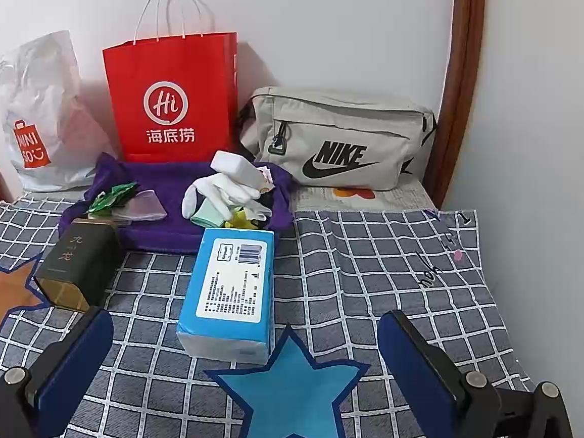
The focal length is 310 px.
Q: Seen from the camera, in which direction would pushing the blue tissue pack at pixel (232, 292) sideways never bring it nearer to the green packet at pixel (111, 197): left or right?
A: Right
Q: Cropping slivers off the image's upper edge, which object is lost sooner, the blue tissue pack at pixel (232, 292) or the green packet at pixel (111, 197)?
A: The green packet
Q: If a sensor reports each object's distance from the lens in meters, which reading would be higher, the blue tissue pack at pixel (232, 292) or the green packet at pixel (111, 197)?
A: The green packet
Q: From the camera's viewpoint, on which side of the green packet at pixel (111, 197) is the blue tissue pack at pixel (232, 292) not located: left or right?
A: Left
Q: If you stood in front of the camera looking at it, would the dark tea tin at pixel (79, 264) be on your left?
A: No
